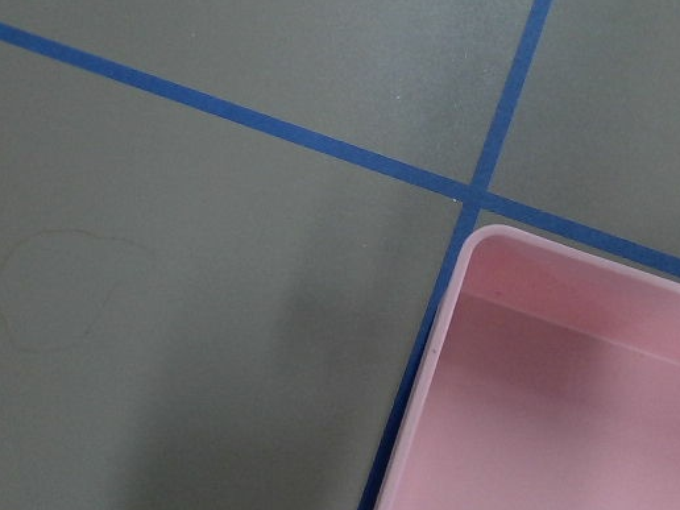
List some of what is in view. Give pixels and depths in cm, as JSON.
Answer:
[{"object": "pink bin", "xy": [621, 453], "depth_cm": 31.0}]

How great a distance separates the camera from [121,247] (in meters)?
0.338

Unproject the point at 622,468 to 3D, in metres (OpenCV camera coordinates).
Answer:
(0.146, 0.111, 0.309)

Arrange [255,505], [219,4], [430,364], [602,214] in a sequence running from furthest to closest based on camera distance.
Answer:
1. [219,4]
2. [602,214]
3. [255,505]
4. [430,364]

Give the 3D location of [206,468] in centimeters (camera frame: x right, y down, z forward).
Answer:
(-6.9, 11.1, 31.6)

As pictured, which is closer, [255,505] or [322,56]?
[255,505]

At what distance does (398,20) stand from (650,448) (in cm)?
27.4

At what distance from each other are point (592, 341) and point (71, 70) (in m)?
0.329

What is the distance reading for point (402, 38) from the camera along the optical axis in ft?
1.170

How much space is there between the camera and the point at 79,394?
324 millimetres

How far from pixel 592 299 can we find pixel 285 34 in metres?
0.226

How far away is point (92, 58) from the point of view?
0.358 meters

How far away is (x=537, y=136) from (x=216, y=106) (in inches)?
7.20

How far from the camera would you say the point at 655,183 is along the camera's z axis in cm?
33.8

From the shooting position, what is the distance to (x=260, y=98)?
0.352 m

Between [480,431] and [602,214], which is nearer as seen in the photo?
[480,431]

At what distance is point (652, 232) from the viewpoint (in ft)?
1.093

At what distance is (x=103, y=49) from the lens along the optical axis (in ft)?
1.181
